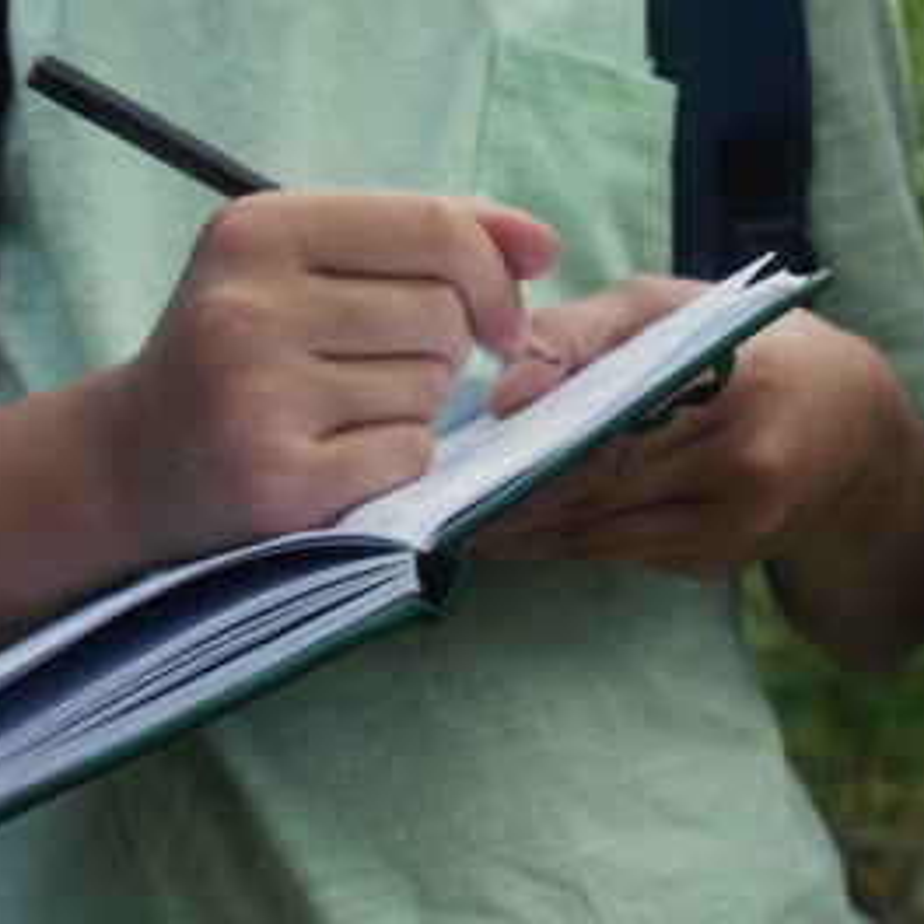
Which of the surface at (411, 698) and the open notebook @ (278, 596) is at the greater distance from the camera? The surface at (411, 698) is more distant.
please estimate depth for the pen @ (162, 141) 65.4 cm from the camera.
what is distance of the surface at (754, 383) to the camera It's about 76.7 cm away.
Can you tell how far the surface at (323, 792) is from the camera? 72.2 cm from the camera.
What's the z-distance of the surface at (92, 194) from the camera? Maybe 72.3 cm.
